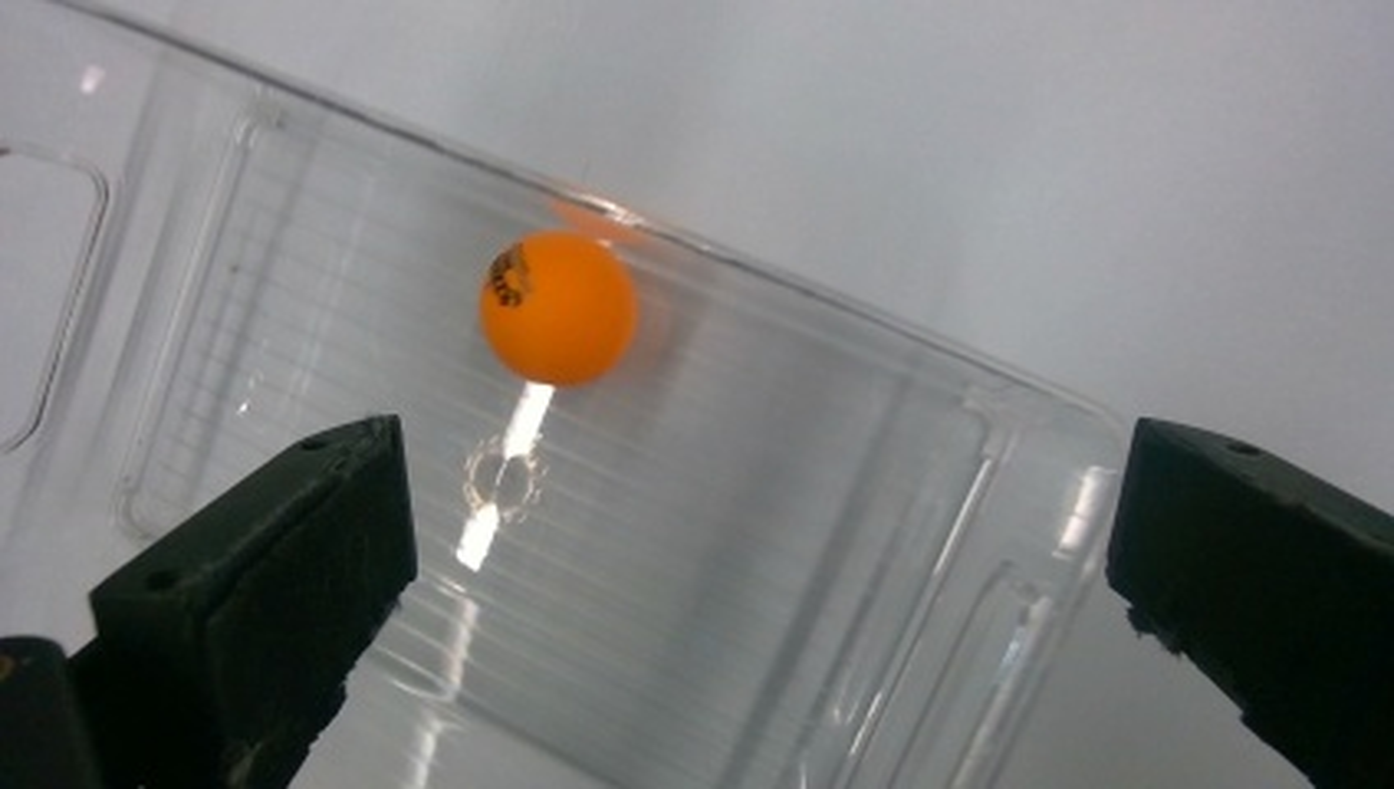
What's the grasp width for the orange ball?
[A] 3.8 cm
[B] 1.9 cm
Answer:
[A]
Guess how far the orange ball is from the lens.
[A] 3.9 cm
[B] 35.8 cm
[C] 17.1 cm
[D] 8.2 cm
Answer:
[C]
